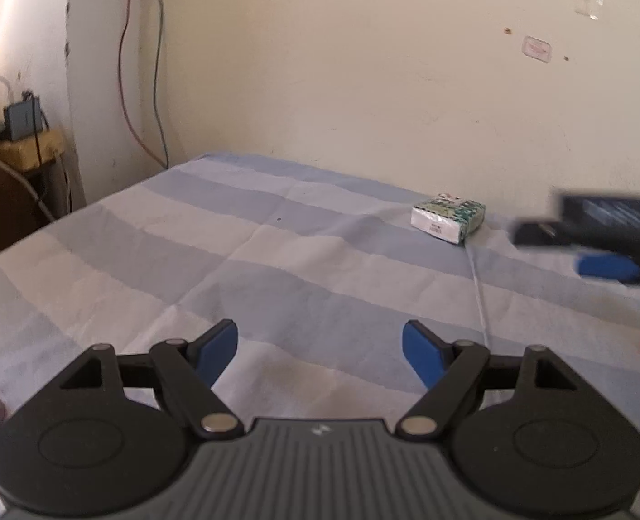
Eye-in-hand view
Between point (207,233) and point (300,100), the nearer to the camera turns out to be point (207,233).
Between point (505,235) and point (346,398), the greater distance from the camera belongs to point (505,235).
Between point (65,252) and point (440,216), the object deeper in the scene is point (440,216).
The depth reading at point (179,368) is 82 mm.
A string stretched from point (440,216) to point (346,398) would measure 192 mm.
